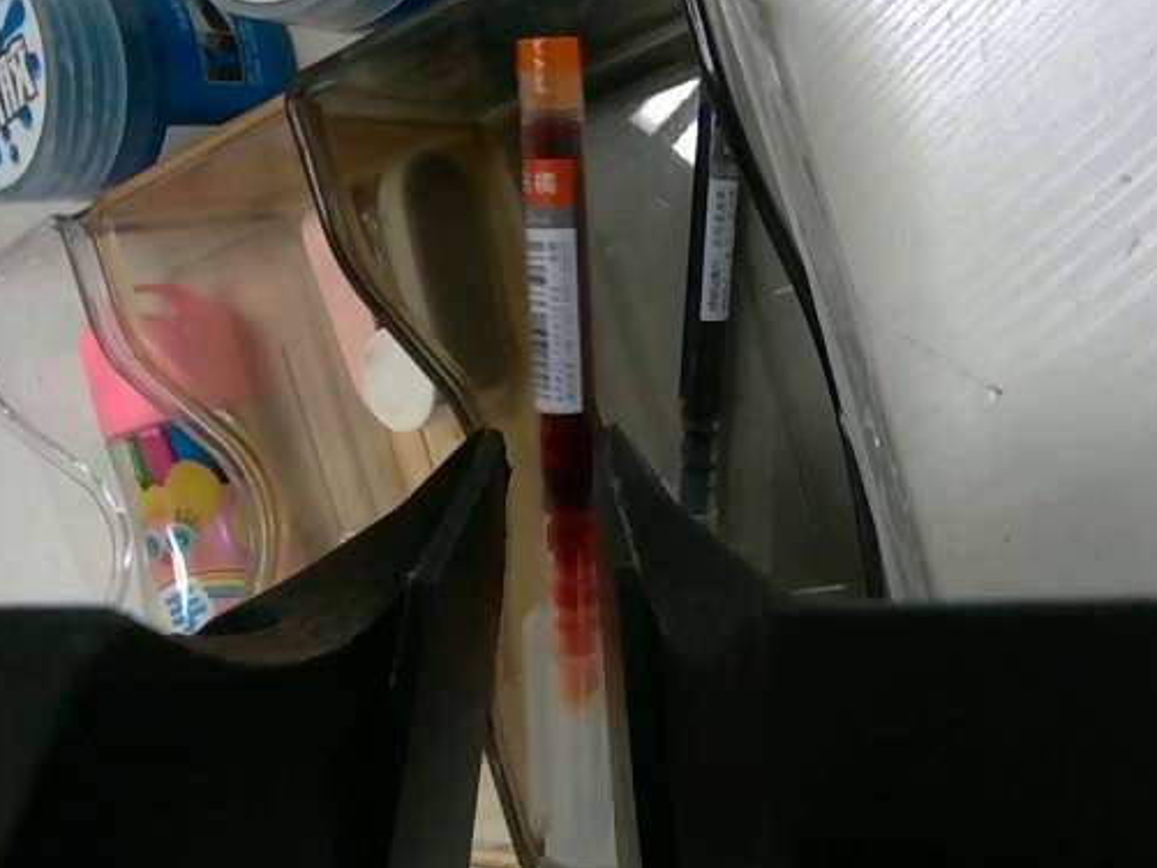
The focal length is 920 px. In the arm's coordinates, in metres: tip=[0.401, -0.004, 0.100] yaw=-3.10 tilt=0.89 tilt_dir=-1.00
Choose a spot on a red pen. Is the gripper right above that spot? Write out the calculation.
Red pen: at (550, 229)
Where the gripper would land: (702, 381)
Gap right in the image ≈ 0.006 m, ignoring height (the point only appears left of the landing spot because of the viewpoint)
Gap up in the image ≈ 0.036 m
Image right, in the arm's axes = (cos(yaw), sin(yaw)) = (cos(-3.10), sin(-3.10)) = (-0.999, -0.042)
Image up, in the arm's axes = (-sin(yaw), cos(yaw)) = (0.042, -0.999)
Move = gap right * image right + gap up * image up = 0.006 * (-0.999, -0.042) + 0.036 * (0.042, -0.999) = (-0.004, -0.036) m
Goal = tip + move = (0.401, -0.004) + (-0.004, -0.036) = (0.397, -0.040) m
Distance to move = sqrt((-0.004)^2 + (-0.036)^2) = 0.036 m
Lined up (within 0.02 m)? 0.036 >= 0.02, so no
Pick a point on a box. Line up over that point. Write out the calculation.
Box: at (786, 229)
Where the gripper would land: (702, 381)
Gap right in the image ≈ 0.031 m
Gap up in the image ≈ 0.035 m
Image right, in the arm's axes = (cos(yaw), sin(yaw)) = (cos(-3.10), sin(-3.10)) = (-0.999, -0.042)
Image up, in the arm's axes = (-sin(yaw), cos(yaw)) = (0.042, -0.999)
Move = gap right * image right + gap up * image up = 0.031 * (-0.999, -0.042) + 0.035 * (0.042, -0.999) = (-0.029, -0.036) m
Goal = tip + move = (0.401, -0.004) + (-0.029, -0.036) = (0.372, -0.040) m
Distance to move = sqrt((-0.029)^2 + (-0.036)^2) = 0.046 m
Lined up before the move (within 0.02 m)? 0.046 >= 0.02, so no
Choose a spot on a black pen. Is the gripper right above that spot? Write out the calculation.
Black pen: at (714, 298)
Where the gripper would land: (702, 381)
Gap right in the image ≈ 0.003 m
Gap up in the image ≈ 0.019 m
Image right, in the arm's axes = (cos(yaw), sin(yaw)) = (cos(-3.10), sin(-3.10)) = (-0.999, -0.042)
Image up, in the arm's axes = (-sin(yaw), cos(yaw)) = (0.042, -0.999)
Move = gap right * image right + gap up * image up = 0.003 * (-0.999, -0.042) + 0.019 * (0.042, -0.999) = (-0.002, -0.019) m
Goal = tip + move = (0.401, -0.004) + (-0.002, -0.019) = (0.399, -0.023) m
Distance to move = sqrt((-0.002)^2 + (-0.019)^2) = 0.019 m
Lined up (within 0.02 m)? 0.019 < 0.02, so yes
